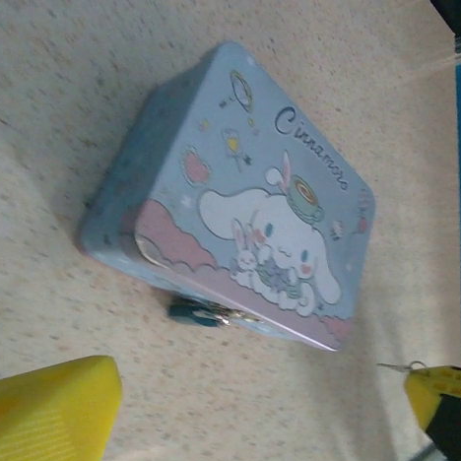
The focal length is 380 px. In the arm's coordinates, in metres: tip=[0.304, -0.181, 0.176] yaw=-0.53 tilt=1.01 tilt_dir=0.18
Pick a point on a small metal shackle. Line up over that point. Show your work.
Small metal shackle: pixel (203, 313)
Spot straight below the gripper: (51, 324)
Error right in the picture ≈ 0.071 m
Error up in the picture ≈ 0.003 m
Picture right, in the arm's axes = (cos(yaw), sin(yaw)) = (cos(-0.53), sin(-0.53)) = (0.863, -0.506)
Picture up, in the arm's axes = (-sin(yaw), cos(yaw)) = (0.506, 0.863)
Move = error right * picture right + error up * picture up = 0.071 * (0.863, -0.506) + 0.003 * (0.506, 0.863) = (0.063, -0.033) m
New position = tip + move = (0.304, -0.181) + (0.063, -0.033) = (0.367, -0.214) m
Distance to move = sqrt(0.063^2 + (-0.033)^2) = 0.071 m
Lined up before the move (within 0.02 m)? 0.071 >= 0.02, so no
